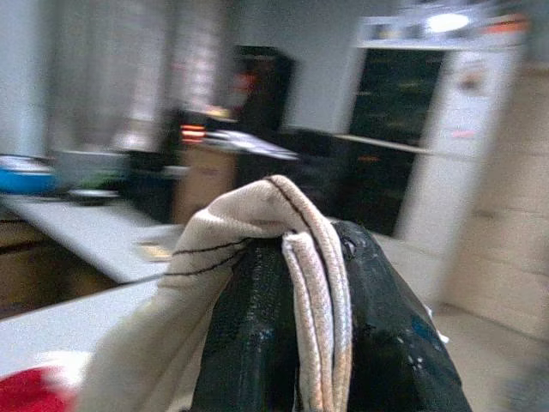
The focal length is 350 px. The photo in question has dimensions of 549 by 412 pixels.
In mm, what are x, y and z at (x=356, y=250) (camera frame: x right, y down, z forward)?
(16, 9, 71)

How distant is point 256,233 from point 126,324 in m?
0.052

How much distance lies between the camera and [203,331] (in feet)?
0.318

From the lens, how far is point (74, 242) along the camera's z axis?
945 millimetres

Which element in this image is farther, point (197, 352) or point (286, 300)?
point (197, 352)

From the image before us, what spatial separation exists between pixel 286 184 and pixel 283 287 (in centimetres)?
2.1

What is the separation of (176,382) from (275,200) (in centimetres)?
6.5

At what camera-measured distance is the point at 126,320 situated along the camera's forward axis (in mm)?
100

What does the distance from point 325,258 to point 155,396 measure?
0.072 metres

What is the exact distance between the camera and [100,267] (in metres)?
0.884

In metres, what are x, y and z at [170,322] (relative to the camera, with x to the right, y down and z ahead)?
(-0.028, 0.031, 0.093)

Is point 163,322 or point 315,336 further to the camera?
point 163,322

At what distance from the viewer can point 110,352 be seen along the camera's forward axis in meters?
0.101

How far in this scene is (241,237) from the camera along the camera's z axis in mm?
79

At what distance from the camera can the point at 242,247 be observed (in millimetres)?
81

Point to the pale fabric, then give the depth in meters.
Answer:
(314, 283), 0.062 meters

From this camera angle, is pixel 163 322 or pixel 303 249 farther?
pixel 163 322

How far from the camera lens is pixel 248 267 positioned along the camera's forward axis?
0.070m
